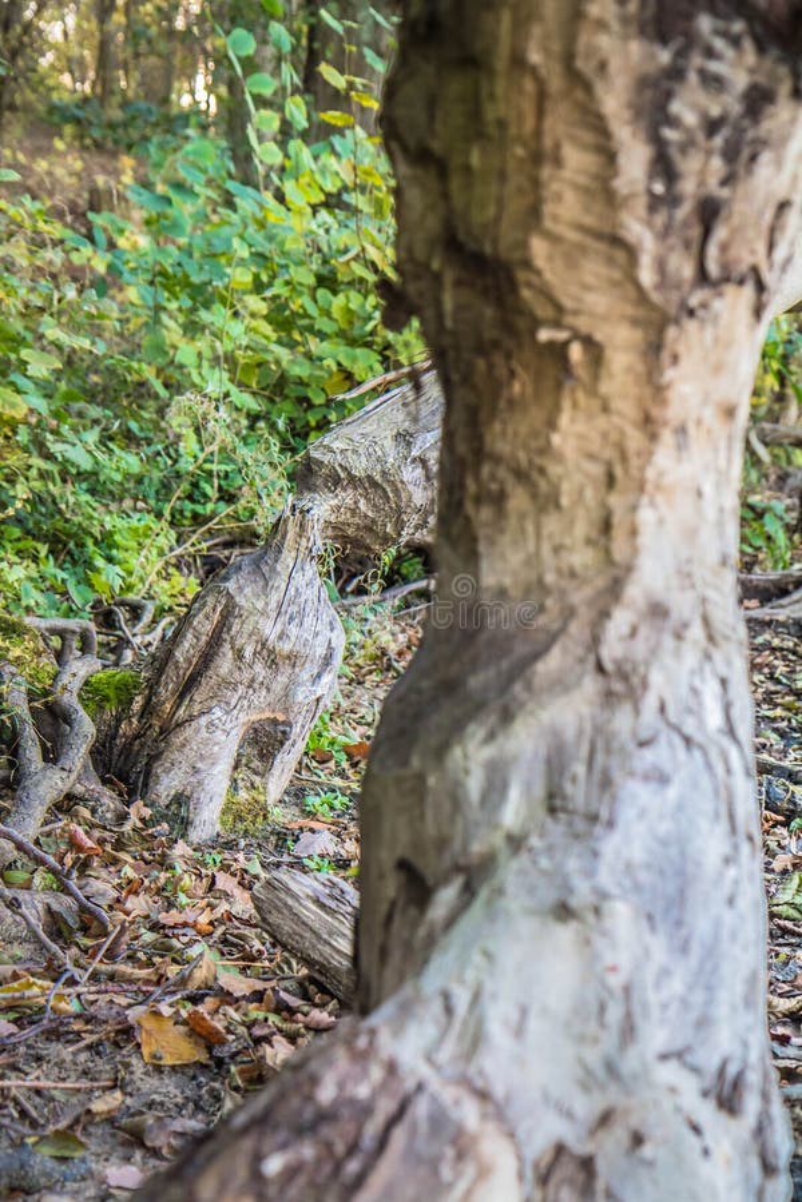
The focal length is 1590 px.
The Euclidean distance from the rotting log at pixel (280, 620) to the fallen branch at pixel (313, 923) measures 0.55 m.
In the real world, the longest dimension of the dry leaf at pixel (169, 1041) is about 0.09 m.
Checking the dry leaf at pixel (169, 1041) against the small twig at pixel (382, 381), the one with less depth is the dry leaf.
